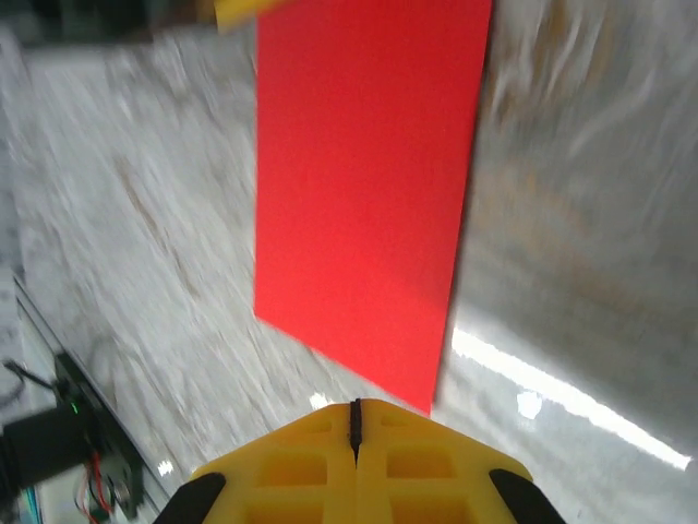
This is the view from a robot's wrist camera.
Comparing the spot at (468, 262) and the spot at (352, 396), the smaller distance from the camera belongs to the spot at (468, 262).
Of the two, the spot at (568, 108) and the sheet seen at (364, 186), the farther is the sheet seen at (364, 186).
A straight line from the sheet seen at (364, 186) to the spot at (172, 426) would be 23.1 cm long.
The image puts the spot at (382, 165) at a depth of 13.1 cm.
Straight-line distance, the spot at (382, 165) to the spot at (468, 262): 4.0 cm.
The camera's distance to the spot at (172, 426) is greater than its distance to the spot at (380, 457) by 21.3 cm.
The camera is separated from the spot at (148, 270) by 26.6 cm.
The real-world distance between the spot at (352, 396) and the spot at (568, 108) is approximately 11.6 cm.
